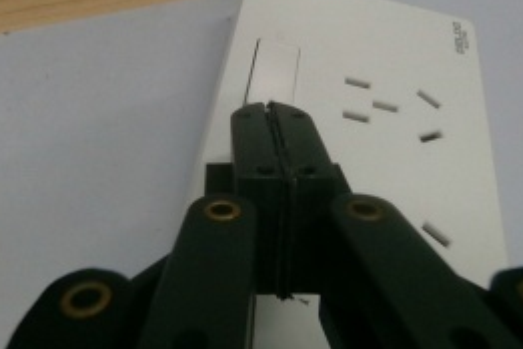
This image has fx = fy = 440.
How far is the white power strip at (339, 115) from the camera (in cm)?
13.2
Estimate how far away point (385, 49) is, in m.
0.146
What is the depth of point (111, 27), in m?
0.168
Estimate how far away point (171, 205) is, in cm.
13.5
